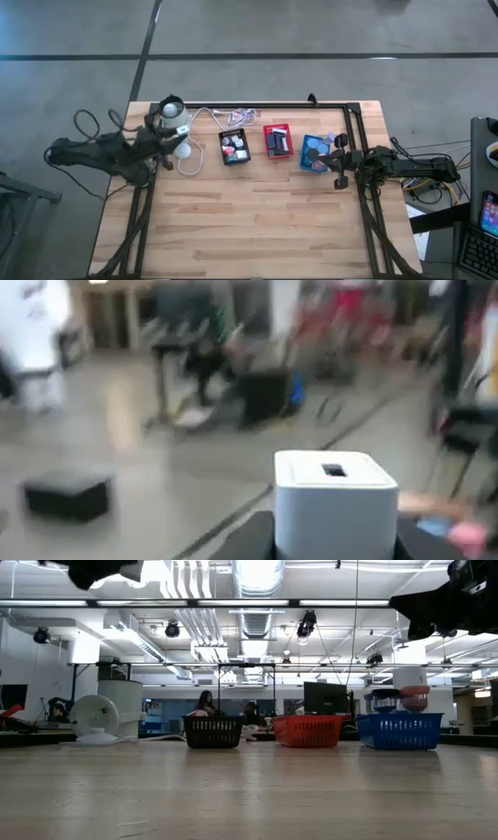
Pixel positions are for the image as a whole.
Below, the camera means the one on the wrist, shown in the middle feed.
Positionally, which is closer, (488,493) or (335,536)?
(335,536)

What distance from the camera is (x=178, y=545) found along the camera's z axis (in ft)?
7.404

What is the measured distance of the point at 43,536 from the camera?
8.155 feet

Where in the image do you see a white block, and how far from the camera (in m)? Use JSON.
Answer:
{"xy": [332, 511], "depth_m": 0.084}

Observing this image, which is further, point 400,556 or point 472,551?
point 472,551

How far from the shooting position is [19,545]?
2.422 metres

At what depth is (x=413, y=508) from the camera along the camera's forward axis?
2.491 feet

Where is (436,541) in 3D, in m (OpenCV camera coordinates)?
(0.036, 0.023, 0.085)

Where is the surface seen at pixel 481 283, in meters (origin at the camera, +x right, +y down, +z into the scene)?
(0.522, -0.306, 1.030)

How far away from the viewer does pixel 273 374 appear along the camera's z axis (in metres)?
3.692

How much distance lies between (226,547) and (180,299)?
374.4cm

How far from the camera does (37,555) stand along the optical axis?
2.306m

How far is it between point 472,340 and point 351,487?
43.94 inches

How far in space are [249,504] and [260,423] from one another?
4.004ft

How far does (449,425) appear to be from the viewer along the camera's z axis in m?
0.567

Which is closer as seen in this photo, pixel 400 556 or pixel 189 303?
pixel 400 556

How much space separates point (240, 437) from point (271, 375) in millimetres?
573

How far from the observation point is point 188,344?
12.218 ft
